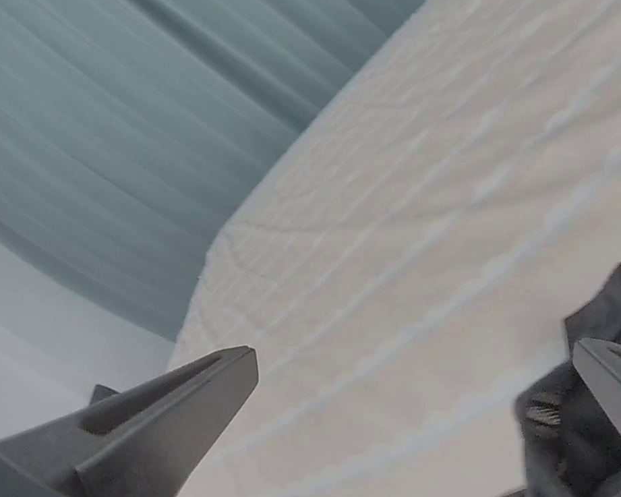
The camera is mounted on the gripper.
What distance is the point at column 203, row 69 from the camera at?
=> 120.1 centimeters
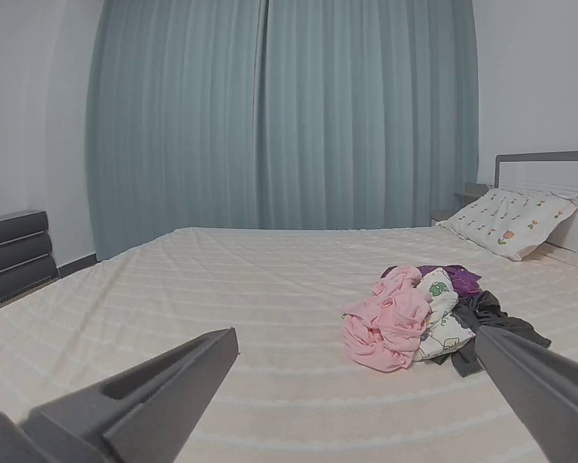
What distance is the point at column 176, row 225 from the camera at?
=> 210.6 centimeters
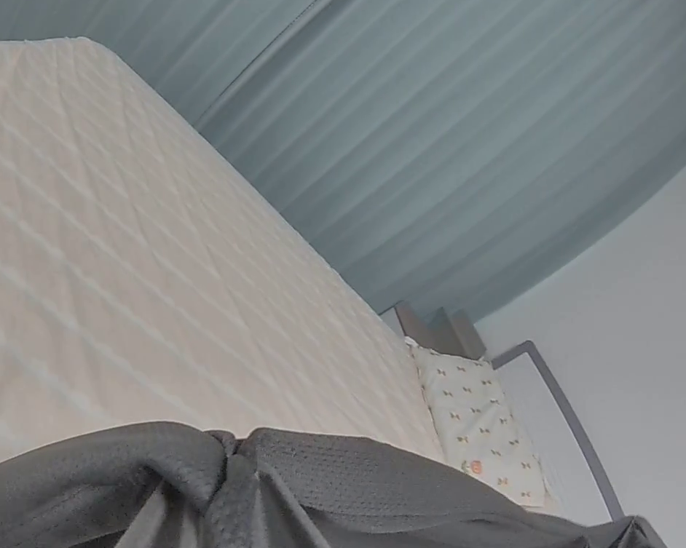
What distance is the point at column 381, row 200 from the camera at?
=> 163.6 centimeters
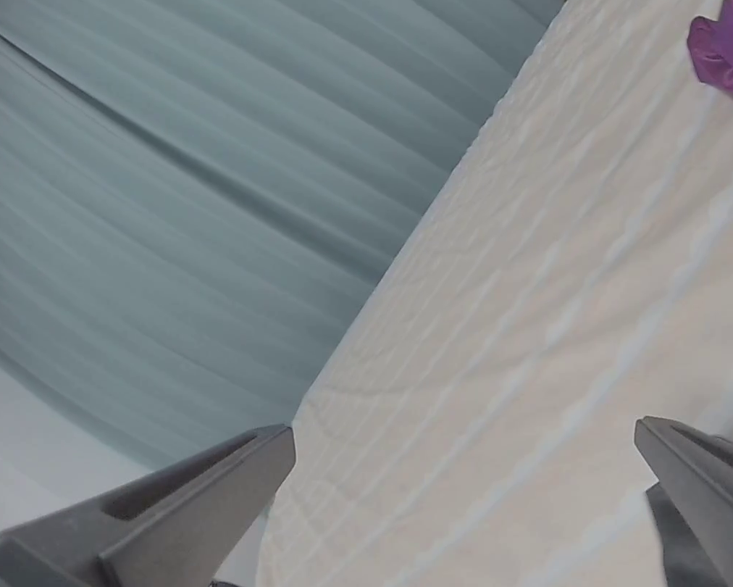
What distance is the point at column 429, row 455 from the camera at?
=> 38.7 centimeters
